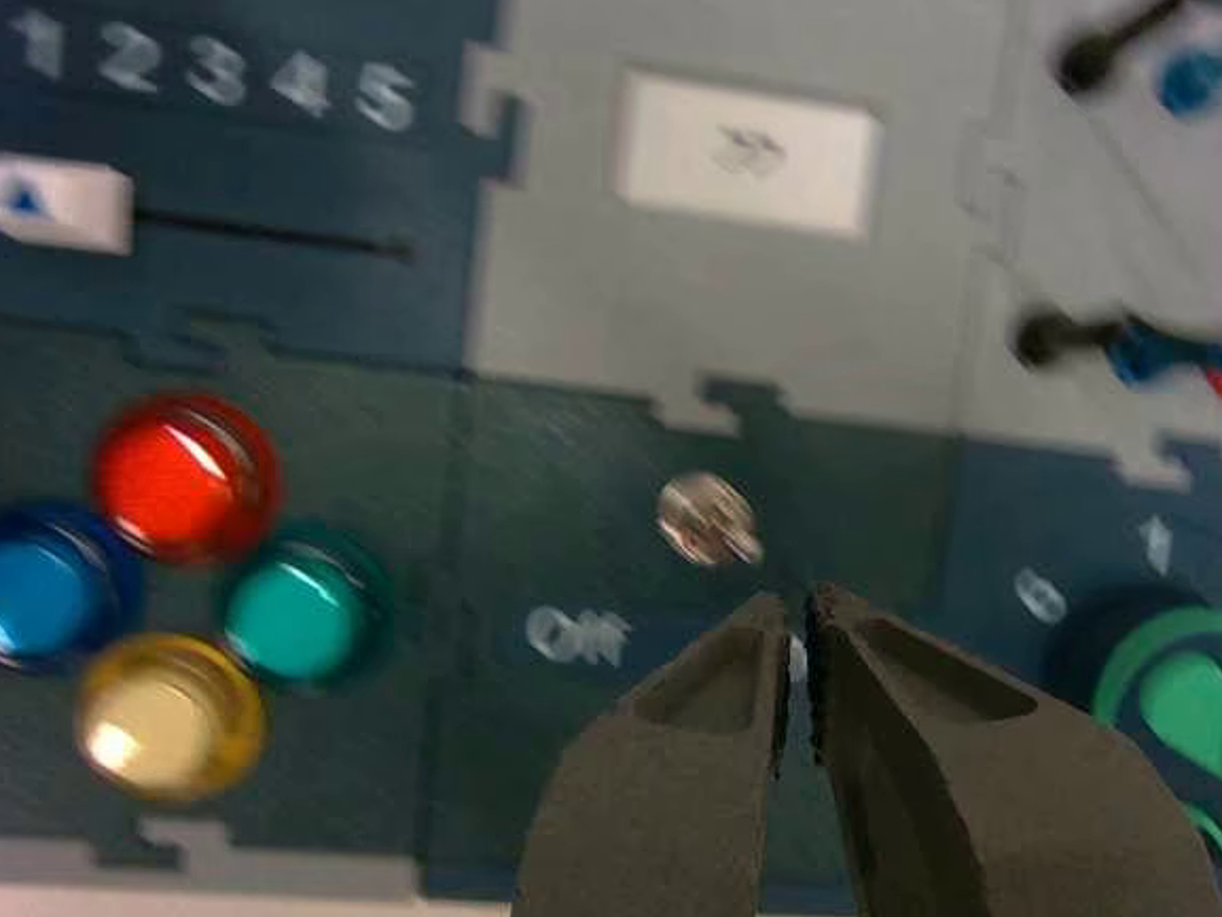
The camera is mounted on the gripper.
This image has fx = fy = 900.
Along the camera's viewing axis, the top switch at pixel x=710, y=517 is 18.3cm out.
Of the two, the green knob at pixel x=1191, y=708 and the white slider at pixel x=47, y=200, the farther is the green knob.
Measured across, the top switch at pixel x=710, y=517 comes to 2.0cm.
